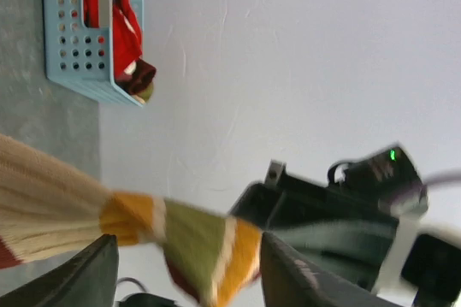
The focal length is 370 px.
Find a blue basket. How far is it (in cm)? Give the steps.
Position in the image: (79, 45)
Opposite edges: (46, 67), (112, 39)
Apparent size = √((112 − 46)² + (67 − 39)²) = 72 px
True size ≈ 8.7 cm
Distance = focal length × true size / apparent size = 370 × 8.7 / 72 = 44.7 cm
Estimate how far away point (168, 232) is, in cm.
15.3
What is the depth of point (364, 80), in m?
0.74
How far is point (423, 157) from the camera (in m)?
0.77
